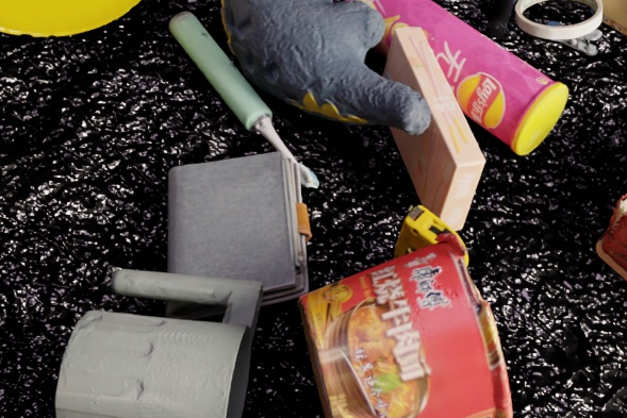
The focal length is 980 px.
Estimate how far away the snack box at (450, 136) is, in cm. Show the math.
Opposite edges: (391, 32), (467, 216)
True size ≈ 16.3 cm
Size in the image = √((467 − 391)² + (216 − 32)²) = 199 px
Depth = focal length × true size / size in the image = 980 × 16.3 / 199 = 80.3 cm
